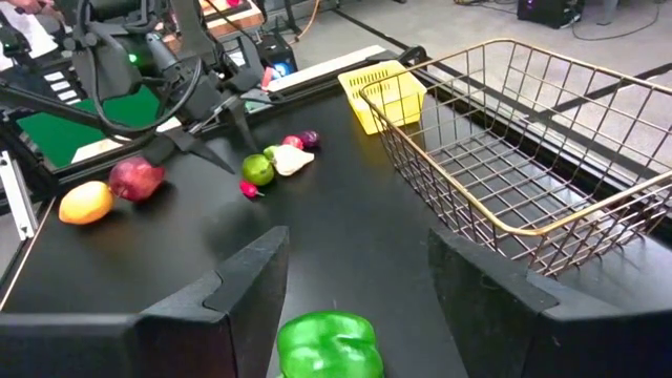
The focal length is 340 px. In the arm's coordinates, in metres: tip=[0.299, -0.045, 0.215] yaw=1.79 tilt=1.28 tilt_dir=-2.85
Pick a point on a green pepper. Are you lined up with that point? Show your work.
Green pepper: pixel (328, 350)
Spot straight below the gripper: below the picture
Gap right in the picture ≈ -0.048 m
Gap up in the picture ≈ 0.043 m
Picture right, in the arm's axes = (cos(yaw), sin(yaw)) = (cos(1.79), sin(1.79)) = (-0.217, 0.976)
Picture up, in the arm's axes = (-sin(yaw), cos(yaw)) = (-0.976, -0.217)
Move = gap right · picture right + gap up · picture up = -0.048 · (-0.217, 0.976) + 0.043 · (-0.976, -0.217) = (-0.032, -0.056) m
New position = tip + move = (0.299, -0.045) + (-0.032, -0.056) = (0.267, -0.101) m
Length of the move = √((-0.032)² + (-0.056)²) = 0.064 m
Lined up (within 0.02 m)? 0.064 ≥ 0.02, so no
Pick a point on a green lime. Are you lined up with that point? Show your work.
Green lime: pixel (257, 167)
Spot straight below the gripper: below the picture
Gap right in the picture ≈ -0.164 m
Gap up in the picture ≈ 0.334 m
Picture right, in the arm's axes = (cos(yaw), sin(yaw)) = (cos(1.79), sin(1.79)) = (-0.217, 0.976)
Picture up, in the arm's axes = (-sin(yaw), cos(yaw)) = (-0.976, -0.217)
Move = gap right · picture right + gap up · picture up = -0.164 · (-0.217, 0.976) + 0.334 · (-0.976, -0.217) = (-0.290, -0.233) m
New position = tip + move = (0.299, -0.045) + (-0.290, -0.233) = (0.009, -0.278) m
Length of the move = √((-0.290)² + (-0.233)²) = 0.372 m
Lined up (within 0.02 m)? 0.372 ≥ 0.02, so no
